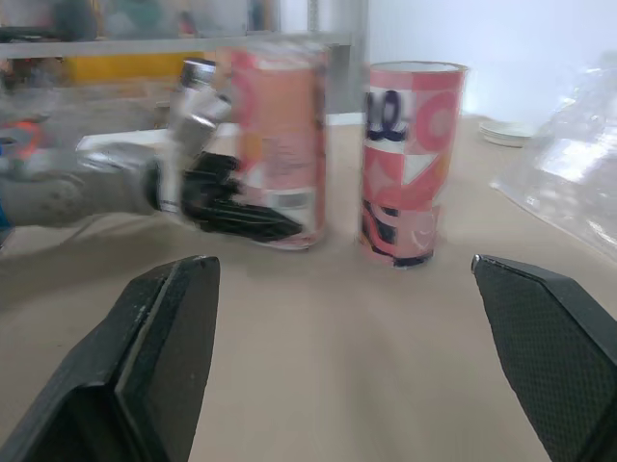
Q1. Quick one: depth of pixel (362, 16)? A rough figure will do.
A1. I'd say 116 centimetres.

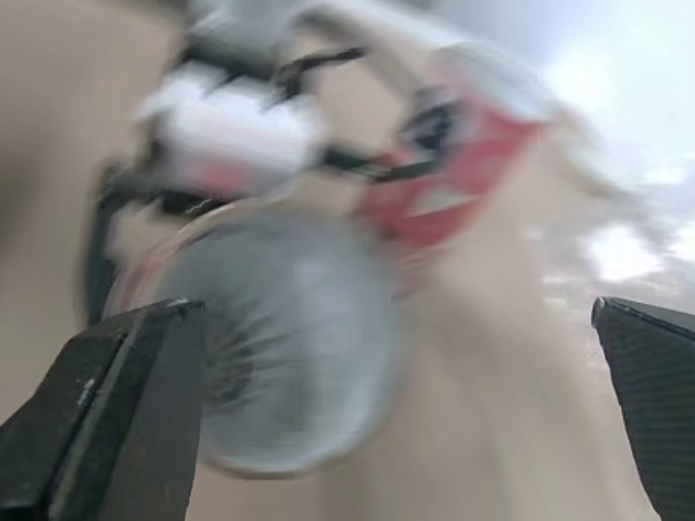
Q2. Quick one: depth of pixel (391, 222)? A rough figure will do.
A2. I'd say 34 centimetres.

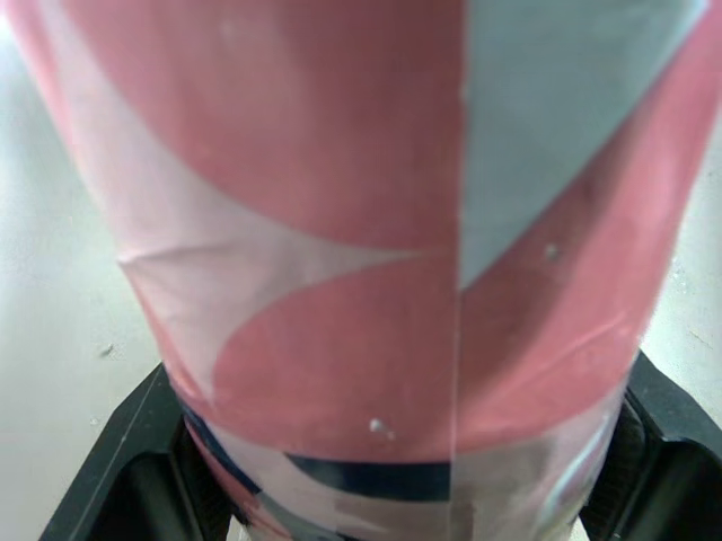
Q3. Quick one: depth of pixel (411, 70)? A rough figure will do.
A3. I'd say 5 centimetres.

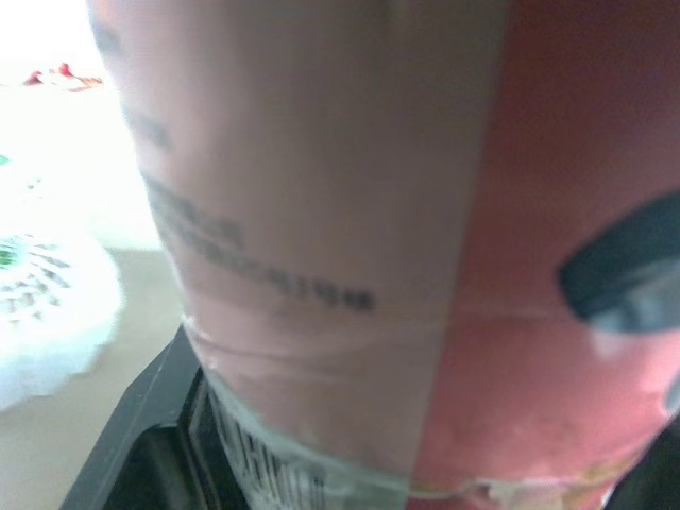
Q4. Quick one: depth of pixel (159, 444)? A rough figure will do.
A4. I'd say 6 centimetres.

